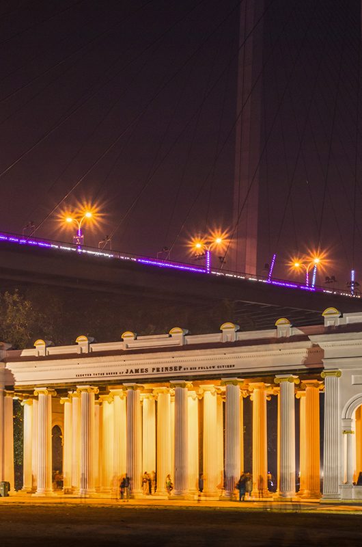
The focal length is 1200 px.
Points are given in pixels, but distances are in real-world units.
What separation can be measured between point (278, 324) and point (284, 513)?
12.6 m

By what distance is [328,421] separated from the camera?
52594 millimetres

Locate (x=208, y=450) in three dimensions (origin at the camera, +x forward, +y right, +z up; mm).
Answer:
(61750, 1422, -9110)

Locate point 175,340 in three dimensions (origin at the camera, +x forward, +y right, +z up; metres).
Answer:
(60.84, -0.29, -3.41)

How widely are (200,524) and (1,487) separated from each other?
85.3 ft

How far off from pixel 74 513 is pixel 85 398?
1649cm

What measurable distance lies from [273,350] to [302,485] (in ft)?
24.6

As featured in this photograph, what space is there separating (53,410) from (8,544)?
41046 mm

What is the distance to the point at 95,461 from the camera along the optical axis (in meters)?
64.1

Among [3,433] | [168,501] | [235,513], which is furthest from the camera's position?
[3,433]

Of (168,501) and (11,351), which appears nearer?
(168,501)

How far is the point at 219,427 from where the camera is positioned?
63.1 meters

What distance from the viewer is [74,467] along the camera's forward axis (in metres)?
64.9

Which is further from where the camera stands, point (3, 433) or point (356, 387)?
point (3, 433)

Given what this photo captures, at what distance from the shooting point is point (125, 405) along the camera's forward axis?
64.6 metres

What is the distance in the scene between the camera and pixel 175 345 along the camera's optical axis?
6059 cm

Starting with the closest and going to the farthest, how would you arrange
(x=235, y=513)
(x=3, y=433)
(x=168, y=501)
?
(x=235, y=513) < (x=168, y=501) < (x=3, y=433)

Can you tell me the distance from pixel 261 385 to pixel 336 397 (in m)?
7.37

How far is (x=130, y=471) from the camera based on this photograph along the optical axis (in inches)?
2409

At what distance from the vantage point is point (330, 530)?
35.8 m

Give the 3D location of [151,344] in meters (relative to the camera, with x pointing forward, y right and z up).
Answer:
(61.59, -1.52, -3.66)

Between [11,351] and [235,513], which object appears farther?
[11,351]

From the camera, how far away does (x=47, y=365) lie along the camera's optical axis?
64.8 m
